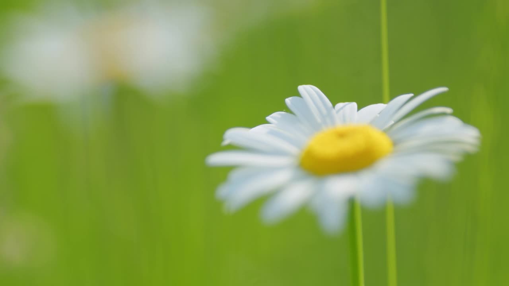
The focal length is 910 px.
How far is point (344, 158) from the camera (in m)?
0.168
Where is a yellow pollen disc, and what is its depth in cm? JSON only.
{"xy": [345, 149], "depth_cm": 16.9}
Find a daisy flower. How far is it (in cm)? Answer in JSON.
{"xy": [340, 155], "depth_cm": 16.8}
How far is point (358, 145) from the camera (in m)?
0.170
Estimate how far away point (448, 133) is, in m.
0.159
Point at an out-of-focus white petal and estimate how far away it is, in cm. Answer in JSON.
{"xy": [249, 159], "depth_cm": 16.6}
